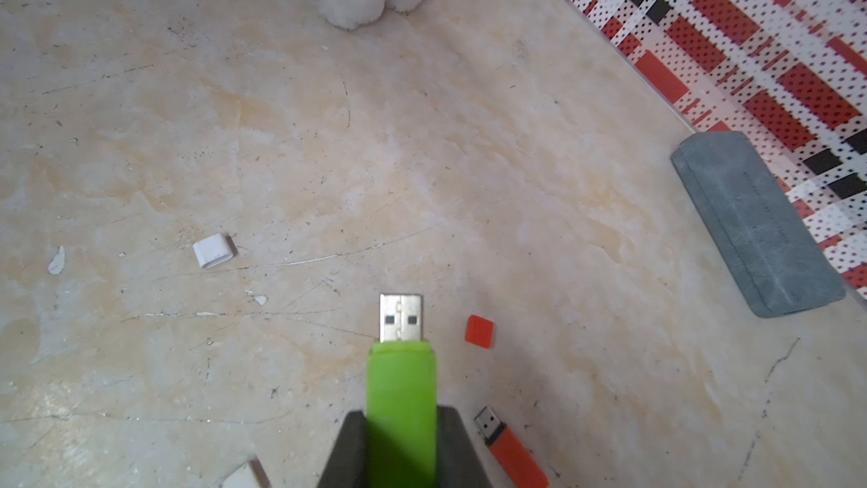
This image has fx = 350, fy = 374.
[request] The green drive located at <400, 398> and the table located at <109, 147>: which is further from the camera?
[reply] table
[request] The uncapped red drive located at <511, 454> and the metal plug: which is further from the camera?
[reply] uncapped red drive
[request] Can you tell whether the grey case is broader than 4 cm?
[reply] yep
